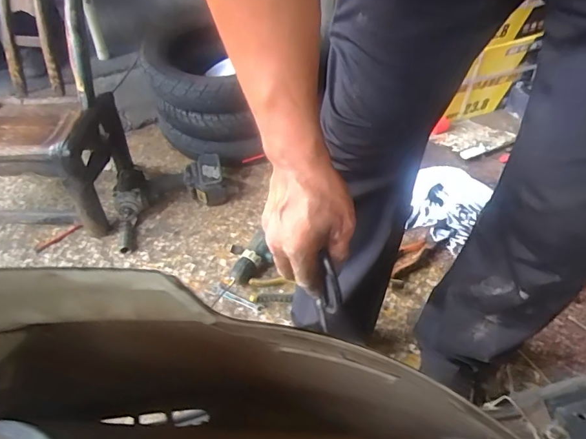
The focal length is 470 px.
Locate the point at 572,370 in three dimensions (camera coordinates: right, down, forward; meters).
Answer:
(0.457, 0.247, 0.803)

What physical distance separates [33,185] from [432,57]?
1.04 meters

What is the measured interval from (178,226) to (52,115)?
1.192 ft

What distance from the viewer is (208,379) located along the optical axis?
380 mm

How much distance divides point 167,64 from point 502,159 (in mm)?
833

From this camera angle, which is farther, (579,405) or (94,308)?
(579,405)

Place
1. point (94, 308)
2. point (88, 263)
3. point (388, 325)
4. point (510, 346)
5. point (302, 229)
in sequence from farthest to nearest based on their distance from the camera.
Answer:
point (88, 263), point (388, 325), point (510, 346), point (302, 229), point (94, 308)

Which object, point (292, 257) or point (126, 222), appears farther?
point (126, 222)

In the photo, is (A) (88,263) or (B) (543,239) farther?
(A) (88,263)

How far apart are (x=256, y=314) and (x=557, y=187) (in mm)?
586

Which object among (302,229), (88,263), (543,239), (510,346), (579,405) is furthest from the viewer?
(88,263)

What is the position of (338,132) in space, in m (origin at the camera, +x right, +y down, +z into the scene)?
(0.049, -0.097, 0.512)

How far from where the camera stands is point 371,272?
66.4 cm

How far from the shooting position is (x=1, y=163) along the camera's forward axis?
889 millimetres

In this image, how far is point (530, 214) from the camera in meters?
0.47

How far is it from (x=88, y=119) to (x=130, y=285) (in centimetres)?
84.5

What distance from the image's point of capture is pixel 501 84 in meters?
1.22

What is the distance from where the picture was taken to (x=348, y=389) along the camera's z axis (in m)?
0.40

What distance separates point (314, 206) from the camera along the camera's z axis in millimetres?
394

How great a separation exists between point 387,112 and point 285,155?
0.16 metres

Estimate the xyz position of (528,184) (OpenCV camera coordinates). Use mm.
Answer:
(225, -35, 456)

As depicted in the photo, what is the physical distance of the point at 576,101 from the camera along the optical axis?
401 millimetres

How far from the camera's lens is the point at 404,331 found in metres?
0.86
